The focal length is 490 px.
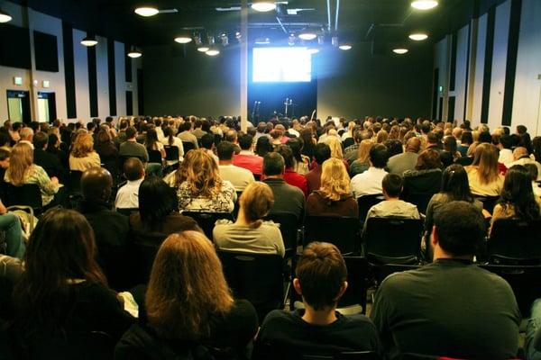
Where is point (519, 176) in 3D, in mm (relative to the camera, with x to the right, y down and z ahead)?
(1928, -24, 3770)

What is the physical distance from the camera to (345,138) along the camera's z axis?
10.6 m

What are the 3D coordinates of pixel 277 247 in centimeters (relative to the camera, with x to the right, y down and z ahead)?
(5, 45, 328)

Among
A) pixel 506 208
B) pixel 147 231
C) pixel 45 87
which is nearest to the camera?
pixel 147 231

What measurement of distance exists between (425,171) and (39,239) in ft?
13.4

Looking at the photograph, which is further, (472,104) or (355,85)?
(355,85)

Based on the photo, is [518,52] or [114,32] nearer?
[518,52]

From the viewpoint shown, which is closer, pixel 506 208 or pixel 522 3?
pixel 506 208

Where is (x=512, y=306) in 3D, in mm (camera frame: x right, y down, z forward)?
(1006, 526, 2025)

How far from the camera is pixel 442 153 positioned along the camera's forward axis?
6449 millimetres

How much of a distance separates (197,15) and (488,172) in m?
12.6

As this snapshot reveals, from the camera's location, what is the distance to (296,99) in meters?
21.5

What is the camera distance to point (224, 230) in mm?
3293

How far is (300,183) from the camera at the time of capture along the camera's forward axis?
17.7 feet

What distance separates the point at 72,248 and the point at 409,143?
5384 millimetres

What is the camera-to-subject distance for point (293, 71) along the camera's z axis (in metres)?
20.2

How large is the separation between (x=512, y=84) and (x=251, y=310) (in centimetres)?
1071

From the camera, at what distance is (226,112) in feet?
72.7

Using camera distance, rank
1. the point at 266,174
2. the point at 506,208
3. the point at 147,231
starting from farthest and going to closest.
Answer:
the point at 266,174
the point at 506,208
the point at 147,231

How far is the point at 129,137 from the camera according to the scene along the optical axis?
8367mm

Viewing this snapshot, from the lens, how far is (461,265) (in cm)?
208

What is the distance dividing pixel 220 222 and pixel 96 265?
63.7 inches

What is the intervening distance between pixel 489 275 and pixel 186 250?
1265mm
